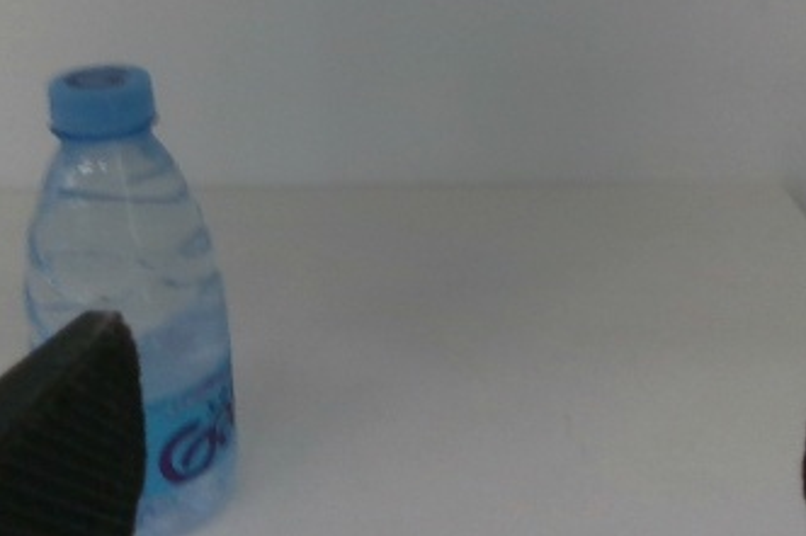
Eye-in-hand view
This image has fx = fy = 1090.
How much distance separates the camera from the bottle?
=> Somewhere near 13.6 in.
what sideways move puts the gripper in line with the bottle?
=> I'd say 3.9 in to the left.
